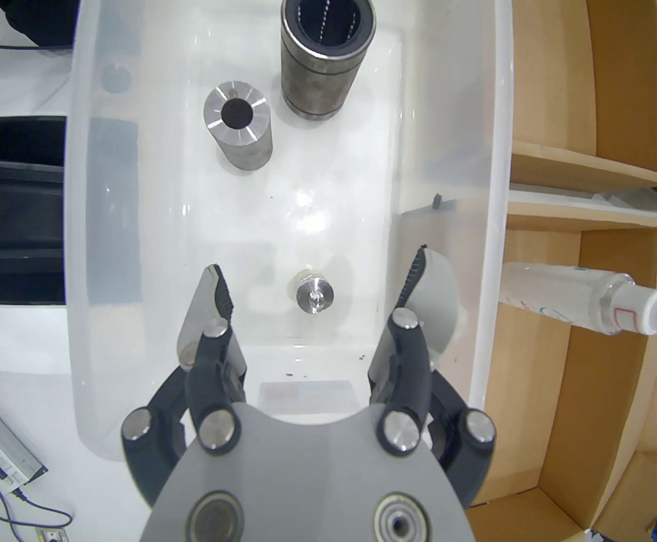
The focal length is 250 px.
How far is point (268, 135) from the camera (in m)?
0.15
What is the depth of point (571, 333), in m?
0.24
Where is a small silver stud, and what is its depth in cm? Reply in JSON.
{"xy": [315, 296], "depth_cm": 15.6}
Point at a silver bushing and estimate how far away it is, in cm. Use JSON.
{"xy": [237, 123], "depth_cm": 14.8}
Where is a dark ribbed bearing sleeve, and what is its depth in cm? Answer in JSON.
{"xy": [320, 57], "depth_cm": 12.5}
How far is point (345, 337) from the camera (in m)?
0.22
